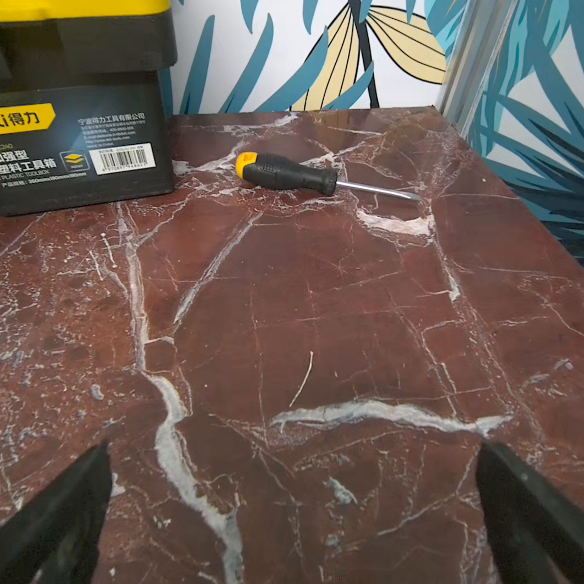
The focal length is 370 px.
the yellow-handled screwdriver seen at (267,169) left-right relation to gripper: left
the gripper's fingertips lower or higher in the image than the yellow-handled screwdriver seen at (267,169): lower
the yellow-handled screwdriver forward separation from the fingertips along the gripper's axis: 9.7 inches
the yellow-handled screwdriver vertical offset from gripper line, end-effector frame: up: 0.2 inches
